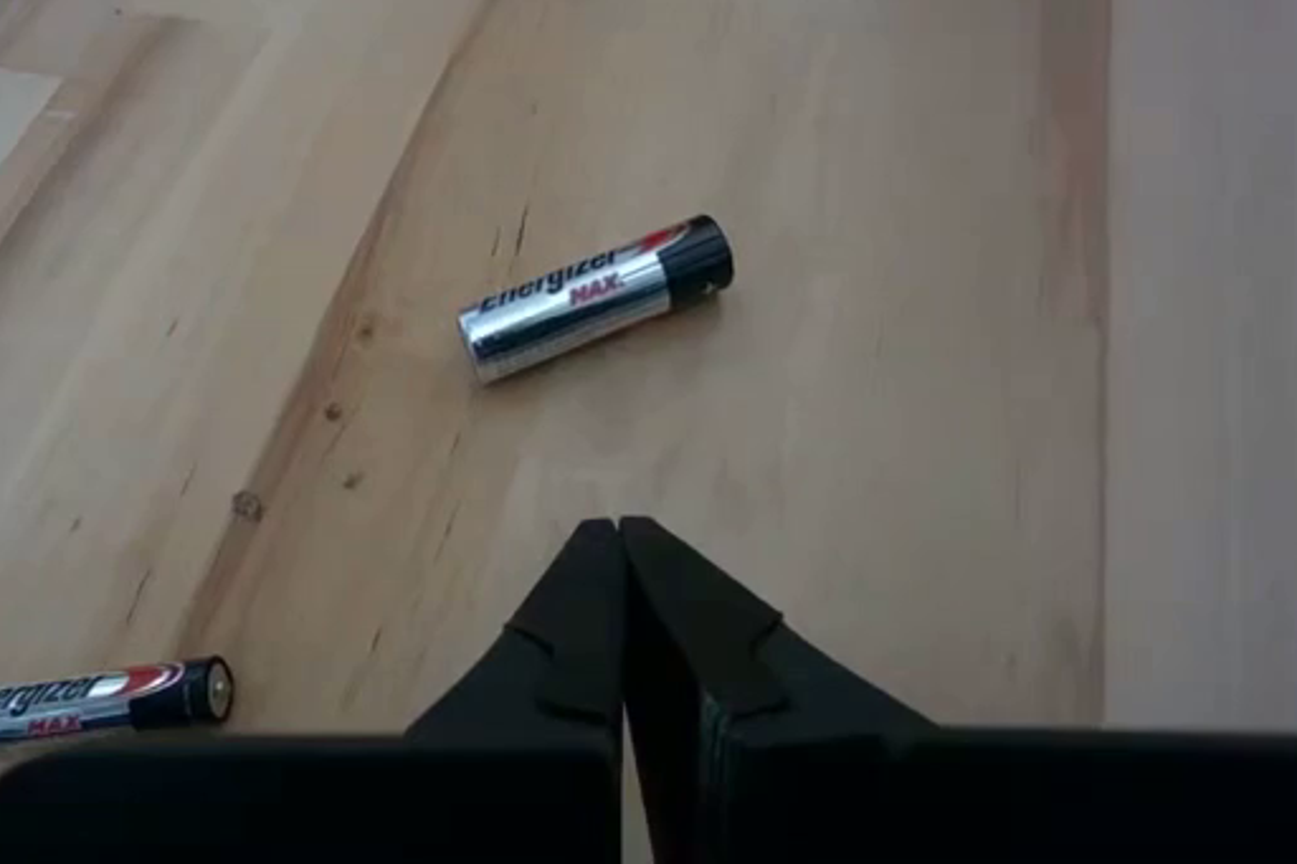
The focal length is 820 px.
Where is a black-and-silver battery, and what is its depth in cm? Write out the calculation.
Pixel: (634, 282)
Endpoints: (466, 348), (728, 246)
Apparent size = √((728 - 466)² + (348 - 246)²) = 281 px
True size ≈ 5.0 cm
Distance from the camera = focal length · true size / apparent size = 820 · 5.0 / 281 = 14.6 cm
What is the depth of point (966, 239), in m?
0.15
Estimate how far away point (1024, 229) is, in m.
0.15
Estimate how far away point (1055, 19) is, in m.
0.18
